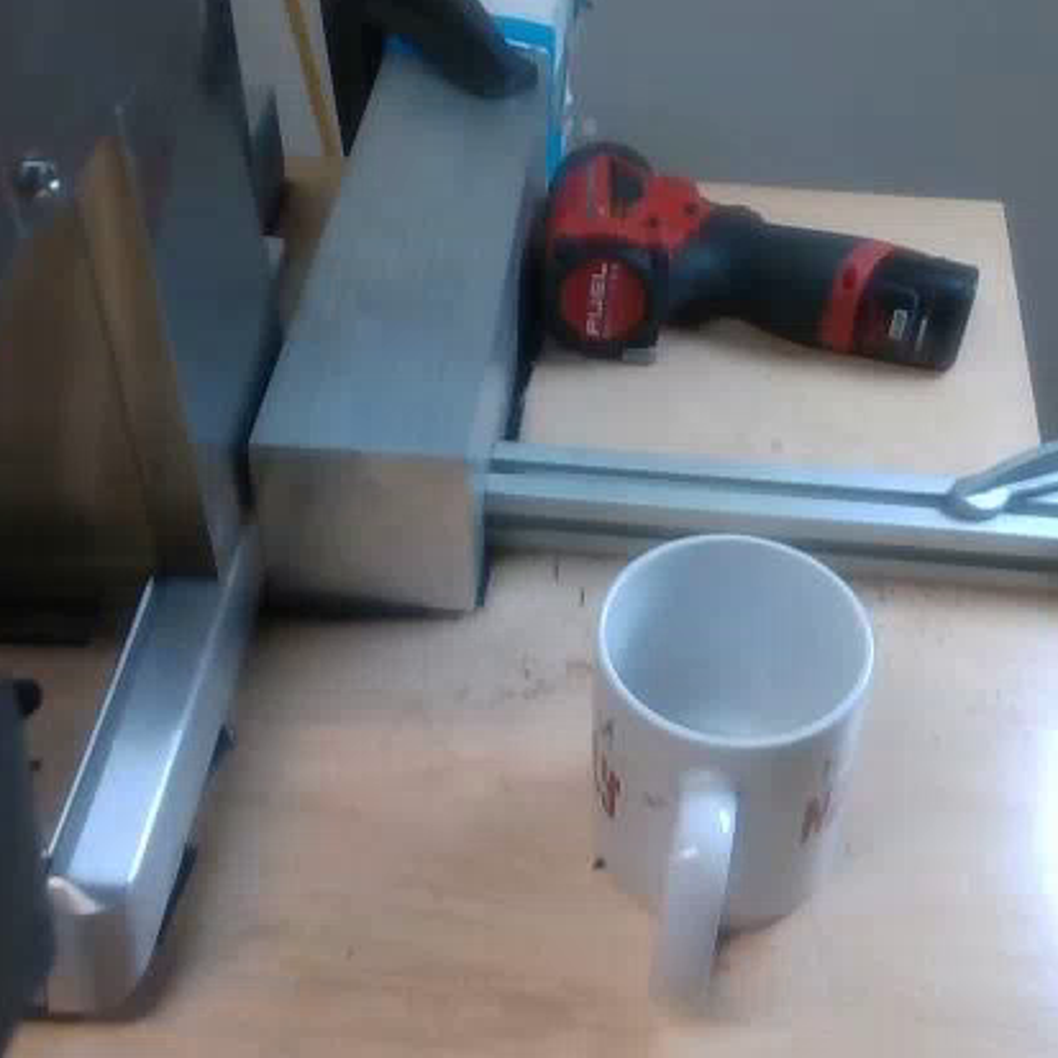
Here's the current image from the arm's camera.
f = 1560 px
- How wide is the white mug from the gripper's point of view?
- about 7.4cm
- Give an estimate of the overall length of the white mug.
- about 12.1cm
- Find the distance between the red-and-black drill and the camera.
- about 67.9cm
